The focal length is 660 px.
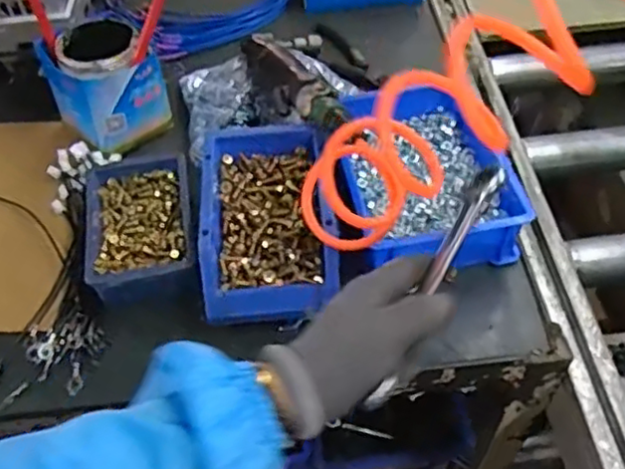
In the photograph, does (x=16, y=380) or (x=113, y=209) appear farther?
(x=113, y=209)

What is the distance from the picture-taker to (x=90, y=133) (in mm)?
688

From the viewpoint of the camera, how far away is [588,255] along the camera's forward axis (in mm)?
640

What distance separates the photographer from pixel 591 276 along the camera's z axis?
2.102 feet

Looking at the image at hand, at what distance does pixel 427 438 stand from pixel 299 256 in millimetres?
419

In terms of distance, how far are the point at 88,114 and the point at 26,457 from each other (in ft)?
1.334

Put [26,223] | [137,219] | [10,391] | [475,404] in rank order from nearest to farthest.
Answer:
[10,391], [137,219], [26,223], [475,404]

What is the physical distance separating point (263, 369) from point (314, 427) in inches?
1.99

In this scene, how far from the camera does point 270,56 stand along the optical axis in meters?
0.691

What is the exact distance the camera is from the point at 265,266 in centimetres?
57.5

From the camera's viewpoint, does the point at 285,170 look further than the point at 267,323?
Yes

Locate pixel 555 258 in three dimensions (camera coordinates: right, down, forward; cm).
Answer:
(22.8, 2.3, 61.8)

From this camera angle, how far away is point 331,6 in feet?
2.874

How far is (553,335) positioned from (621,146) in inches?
11.59

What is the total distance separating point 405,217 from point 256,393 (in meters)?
0.277

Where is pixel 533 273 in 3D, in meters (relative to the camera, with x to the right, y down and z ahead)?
(0.205, 0.036, 0.609)

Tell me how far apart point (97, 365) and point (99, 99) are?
0.266 meters

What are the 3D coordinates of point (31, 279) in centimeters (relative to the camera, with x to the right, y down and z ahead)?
(-32.2, 5.2, 75.2)

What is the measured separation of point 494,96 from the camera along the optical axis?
0.783 meters

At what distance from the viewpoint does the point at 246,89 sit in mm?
749

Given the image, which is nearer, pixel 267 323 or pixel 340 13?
pixel 267 323

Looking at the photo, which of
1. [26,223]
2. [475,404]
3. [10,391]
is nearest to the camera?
[10,391]

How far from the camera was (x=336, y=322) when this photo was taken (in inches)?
16.48
